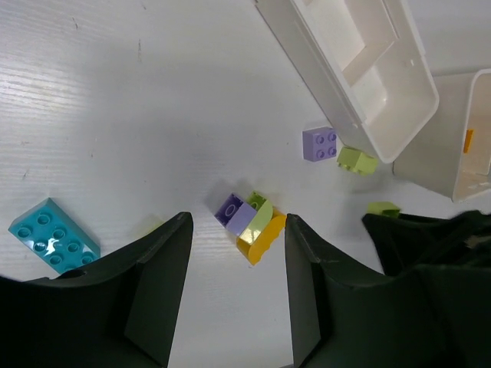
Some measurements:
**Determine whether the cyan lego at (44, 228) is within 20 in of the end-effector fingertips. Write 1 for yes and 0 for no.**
1

